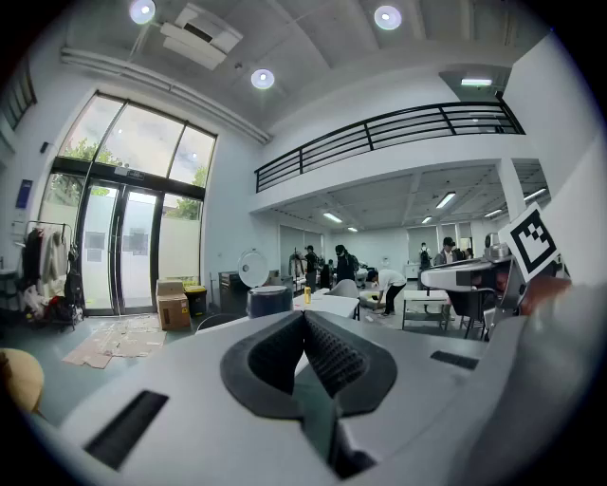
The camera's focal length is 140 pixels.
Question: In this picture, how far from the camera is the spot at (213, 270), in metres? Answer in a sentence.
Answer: Relative to the camera, the spot at (213, 270) sits at a depth of 4.464 metres.

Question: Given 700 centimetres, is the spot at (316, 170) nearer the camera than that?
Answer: yep

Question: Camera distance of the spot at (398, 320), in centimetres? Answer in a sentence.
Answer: The estimated depth of the spot at (398, 320) from the camera is 376.0 centimetres.

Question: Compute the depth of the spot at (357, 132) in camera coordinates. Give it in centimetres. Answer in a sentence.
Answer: Measured from the camera, the spot at (357, 132) is 354.6 centimetres away.

